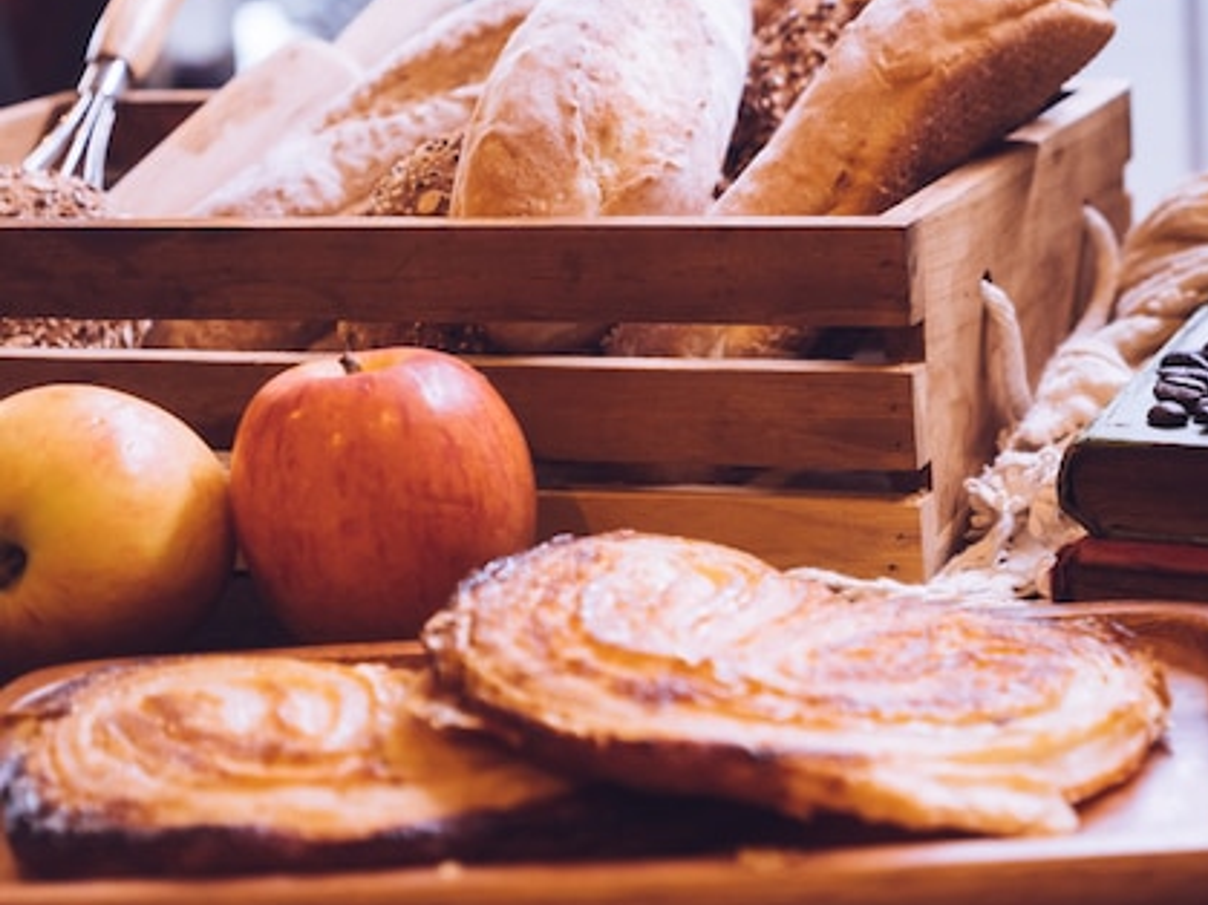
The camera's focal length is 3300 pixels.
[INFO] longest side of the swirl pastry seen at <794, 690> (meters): 0.145
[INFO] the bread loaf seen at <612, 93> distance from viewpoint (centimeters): 82.7
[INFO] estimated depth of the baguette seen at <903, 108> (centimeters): 83.6
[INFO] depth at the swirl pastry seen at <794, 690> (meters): 0.645
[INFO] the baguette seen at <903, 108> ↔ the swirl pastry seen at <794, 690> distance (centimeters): 23.5
